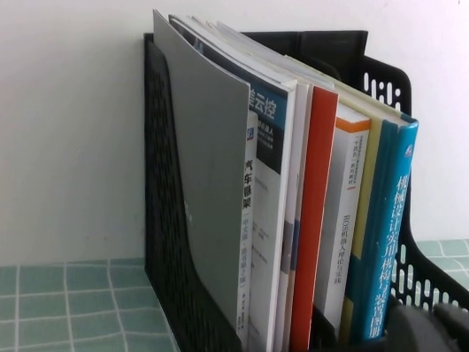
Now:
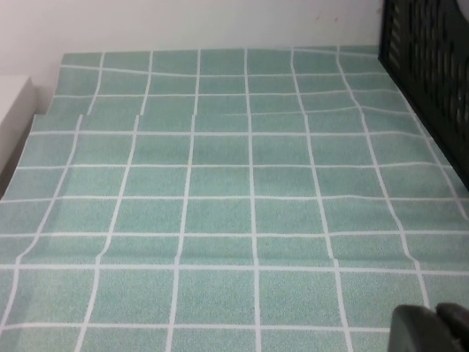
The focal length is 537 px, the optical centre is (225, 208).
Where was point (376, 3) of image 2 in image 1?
[139, 226]
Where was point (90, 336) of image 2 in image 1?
out of view
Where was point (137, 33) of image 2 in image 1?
out of view
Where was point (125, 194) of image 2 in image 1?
out of view
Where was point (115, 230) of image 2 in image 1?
out of view
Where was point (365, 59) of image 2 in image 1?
[132, 271]
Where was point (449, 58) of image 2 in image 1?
[191, 300]
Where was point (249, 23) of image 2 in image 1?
[21, 244]
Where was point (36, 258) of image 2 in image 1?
out of view
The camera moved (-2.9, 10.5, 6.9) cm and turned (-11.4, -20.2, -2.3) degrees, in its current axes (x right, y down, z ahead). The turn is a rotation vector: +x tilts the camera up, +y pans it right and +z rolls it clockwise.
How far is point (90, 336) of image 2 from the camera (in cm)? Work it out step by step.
Match in image 1: out of view, so can't triangulate
Estimated depth ≈ 30.2 cm
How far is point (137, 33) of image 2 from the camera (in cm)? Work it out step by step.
Match in image 1: out of view, so can't triangulate
Estimated depth ≈ 57.2 cm
